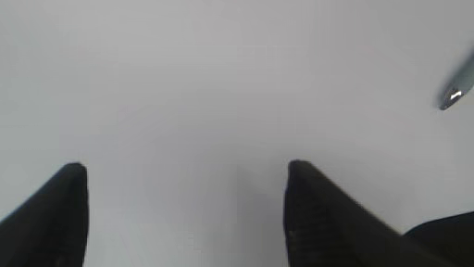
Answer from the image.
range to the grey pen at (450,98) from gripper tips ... 10.4 inches
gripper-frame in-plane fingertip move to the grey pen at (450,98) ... 7.1 inches to the right / 2.1 inches down
